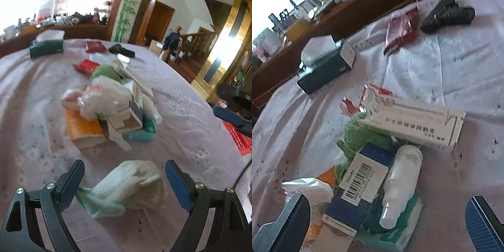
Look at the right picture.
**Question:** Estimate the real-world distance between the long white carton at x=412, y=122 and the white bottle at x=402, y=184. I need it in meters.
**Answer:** 0.079

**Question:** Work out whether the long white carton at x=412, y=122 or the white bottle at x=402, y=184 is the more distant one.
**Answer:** long white carton

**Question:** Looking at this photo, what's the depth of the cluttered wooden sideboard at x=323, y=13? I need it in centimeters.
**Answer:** 90.6

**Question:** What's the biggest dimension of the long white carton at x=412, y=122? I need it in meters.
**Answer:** 0.117

